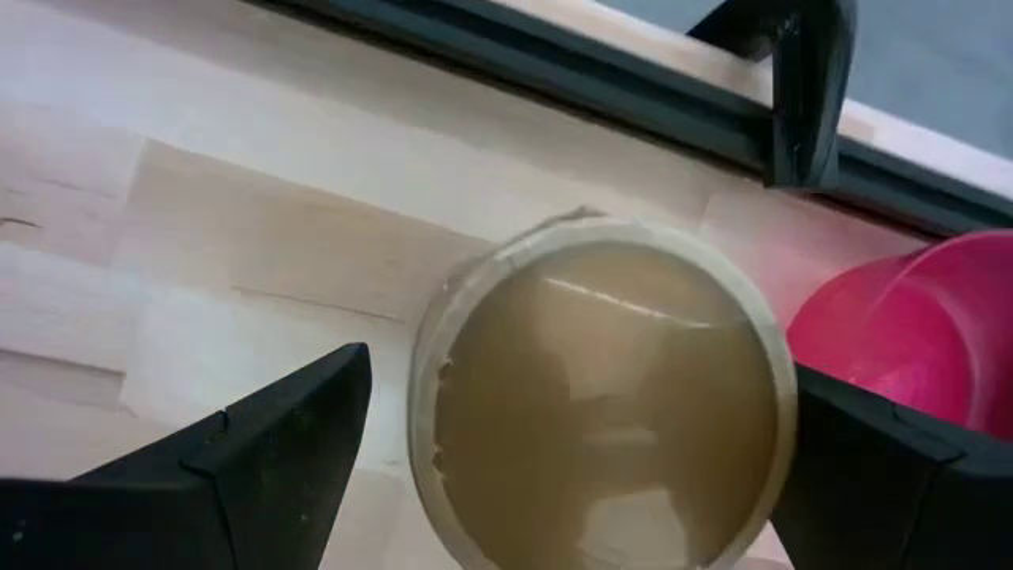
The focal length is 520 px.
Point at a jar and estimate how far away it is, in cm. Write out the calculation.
Location: (603, 388)
Endpoints: (409, 388), (795, 388)
Span in the image = 795 - 409 = 386 px
Physical span ≈ 5.9 cm
Depth = focal length × physical span / span in the image = 520 × 5.9 / 386 = 7.9 cm
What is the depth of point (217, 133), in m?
0.168
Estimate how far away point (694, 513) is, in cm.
7.6
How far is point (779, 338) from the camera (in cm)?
7.6
